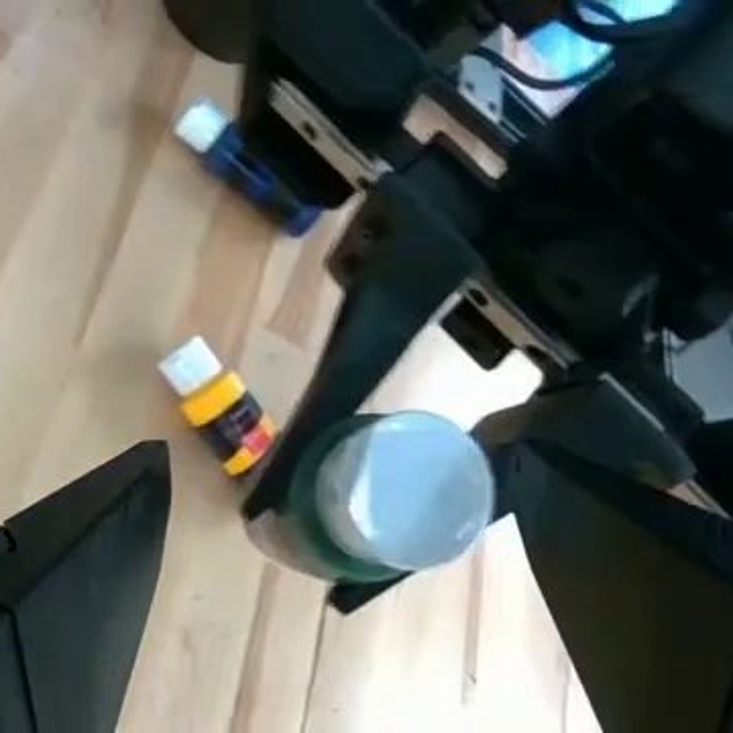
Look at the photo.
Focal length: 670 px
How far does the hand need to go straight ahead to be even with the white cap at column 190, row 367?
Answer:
About 8 in.
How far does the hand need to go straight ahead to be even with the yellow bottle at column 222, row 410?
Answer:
About 8 in.
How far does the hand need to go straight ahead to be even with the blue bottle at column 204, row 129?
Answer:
About 12 in.
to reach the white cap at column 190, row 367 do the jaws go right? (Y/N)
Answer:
N
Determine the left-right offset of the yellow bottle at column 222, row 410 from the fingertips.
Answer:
From here, 2 in left.
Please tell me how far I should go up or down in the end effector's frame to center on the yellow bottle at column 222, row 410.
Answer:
You'd move 3 in down.
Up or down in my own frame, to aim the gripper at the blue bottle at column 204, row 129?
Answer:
It's up in the gripper's frame.
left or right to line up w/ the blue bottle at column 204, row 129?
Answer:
Easy: left.
